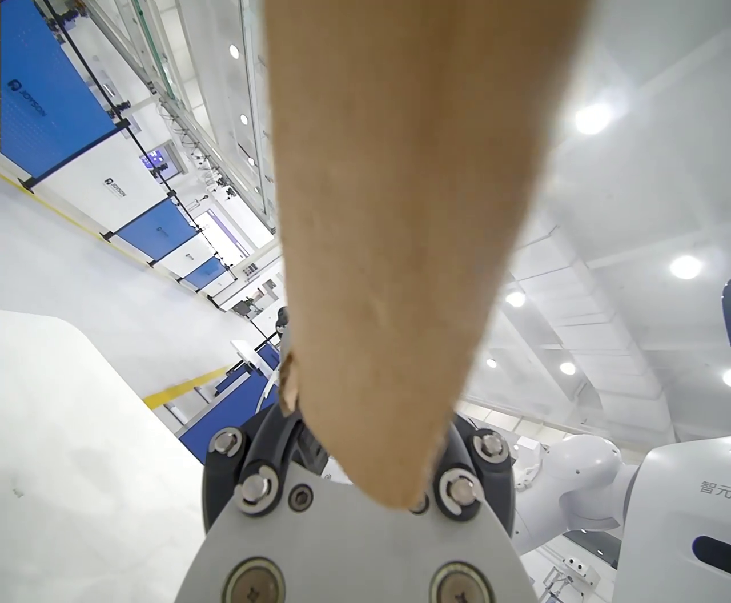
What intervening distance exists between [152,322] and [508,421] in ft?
24.083

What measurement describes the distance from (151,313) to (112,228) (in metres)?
1.481

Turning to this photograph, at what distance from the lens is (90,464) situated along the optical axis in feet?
0.982

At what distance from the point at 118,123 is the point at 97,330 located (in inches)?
86.47

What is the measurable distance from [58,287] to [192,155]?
5.222 metres

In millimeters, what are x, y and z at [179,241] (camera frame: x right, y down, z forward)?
(-3137, -1202, 4738)

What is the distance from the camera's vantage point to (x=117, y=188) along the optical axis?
10.403 ft

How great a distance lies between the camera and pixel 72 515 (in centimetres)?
23.5

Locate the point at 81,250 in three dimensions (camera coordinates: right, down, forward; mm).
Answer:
(-2870, -608, 2679)

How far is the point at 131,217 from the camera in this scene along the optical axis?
364.2cm

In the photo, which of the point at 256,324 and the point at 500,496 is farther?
the point at 256,324

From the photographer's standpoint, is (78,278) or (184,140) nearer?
(78,278)

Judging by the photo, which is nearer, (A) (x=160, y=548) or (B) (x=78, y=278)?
(A) (x=160, y=548)

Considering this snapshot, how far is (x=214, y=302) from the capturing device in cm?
619.6

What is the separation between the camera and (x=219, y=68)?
4.752m

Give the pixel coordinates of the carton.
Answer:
[400, 228]

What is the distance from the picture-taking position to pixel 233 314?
6383mm

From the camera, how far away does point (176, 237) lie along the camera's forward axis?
4.595 meters
